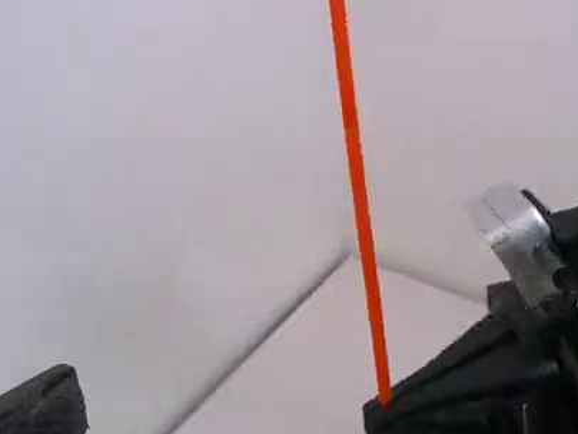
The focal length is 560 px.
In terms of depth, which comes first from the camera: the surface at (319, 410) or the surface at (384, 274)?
surface at (319, 410)
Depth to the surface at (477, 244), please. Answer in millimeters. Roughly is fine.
942
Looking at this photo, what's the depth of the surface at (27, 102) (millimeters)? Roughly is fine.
411
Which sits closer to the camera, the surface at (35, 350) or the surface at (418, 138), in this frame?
surface at (35, 350)
